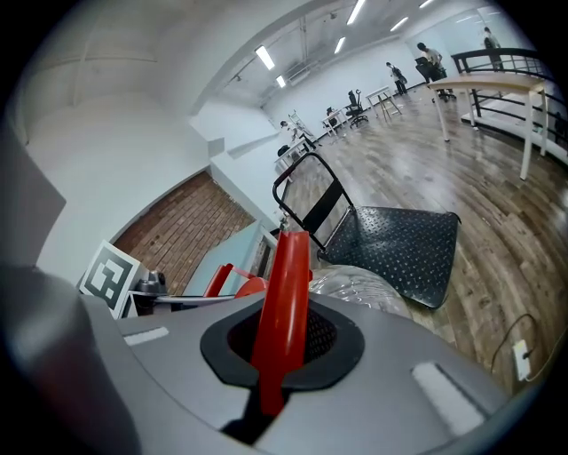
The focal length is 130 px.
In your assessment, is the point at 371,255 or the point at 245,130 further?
the point at 245,130

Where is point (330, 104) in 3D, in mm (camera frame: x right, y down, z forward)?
(1972, -5242, 4469)

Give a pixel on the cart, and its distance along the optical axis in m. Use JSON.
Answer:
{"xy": [401, 246], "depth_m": 0.644}

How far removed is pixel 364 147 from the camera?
2172 millimetres

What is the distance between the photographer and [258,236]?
2.392 feet

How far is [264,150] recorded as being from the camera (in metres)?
3.32

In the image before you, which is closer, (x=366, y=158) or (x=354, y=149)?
(x=366, y=158)

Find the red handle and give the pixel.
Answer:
(281, 310)

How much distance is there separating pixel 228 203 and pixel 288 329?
180.5cm

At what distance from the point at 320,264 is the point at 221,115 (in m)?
3.42

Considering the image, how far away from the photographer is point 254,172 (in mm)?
2459

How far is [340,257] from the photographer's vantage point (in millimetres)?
904

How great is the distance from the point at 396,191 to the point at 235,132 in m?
3.03

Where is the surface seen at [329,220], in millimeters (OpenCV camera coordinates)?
(518, -48, 1509)

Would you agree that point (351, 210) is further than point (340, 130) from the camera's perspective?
No

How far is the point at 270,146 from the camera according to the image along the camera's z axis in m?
3.87

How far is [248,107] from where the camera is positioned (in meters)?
4.00

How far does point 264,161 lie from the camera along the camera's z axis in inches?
119.61

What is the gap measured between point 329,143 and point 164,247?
4968 millimetres
